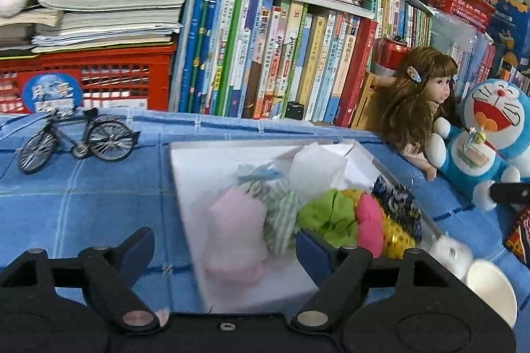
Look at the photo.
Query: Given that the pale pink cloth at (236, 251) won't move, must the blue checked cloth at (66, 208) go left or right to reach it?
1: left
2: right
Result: 2
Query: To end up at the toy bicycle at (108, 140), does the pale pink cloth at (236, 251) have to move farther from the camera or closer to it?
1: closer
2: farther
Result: 2
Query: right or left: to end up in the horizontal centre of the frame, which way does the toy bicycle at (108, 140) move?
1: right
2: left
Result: 1
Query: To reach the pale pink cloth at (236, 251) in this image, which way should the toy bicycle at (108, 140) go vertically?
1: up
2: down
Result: 2
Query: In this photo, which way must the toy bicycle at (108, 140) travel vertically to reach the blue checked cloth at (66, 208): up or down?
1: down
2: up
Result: 1
